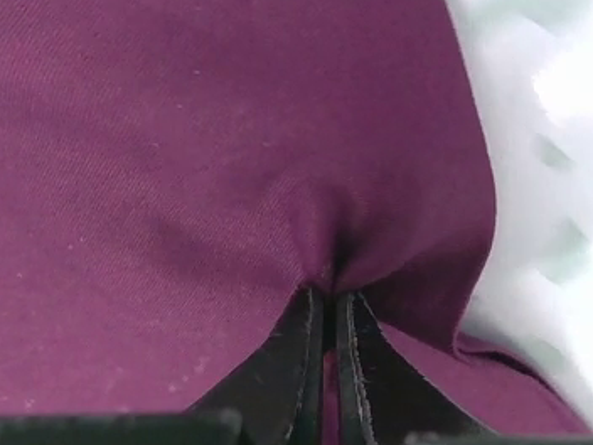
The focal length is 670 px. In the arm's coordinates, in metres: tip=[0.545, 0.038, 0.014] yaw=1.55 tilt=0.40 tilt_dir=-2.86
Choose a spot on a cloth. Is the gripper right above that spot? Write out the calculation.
Cloth: at (127, 83)
Spot straight below the gripper: (331, 301)
Offset right in the image: about -0.039 m
Offset up in the image: about 0.050 m
Image right, in the arm's axes = (cos(yaw), sin(yaw)) = (cos(1.55), sin(1.55)) = (0.021, 1.000)
Image up, in the arm's axes = (-sin(yaw), cos(yaw)) = (-1.000, 0.021)
Move = offset right * image right + offset up * image up = -0.039 * (0.021, 1.000) + 0.050 * (-1.000, 0.021) = (-0.051, -0.038) m
Target = tip + move = (0.545, 0.038) + (-0.051, -0.038) = (0.494, 0.000) m
Length of the move = sqrt((-0.051)^2 + (-0.038)^2) = 0.064 m
Lined up (within 0.02 m)? 0.064 >= 0.02, so no
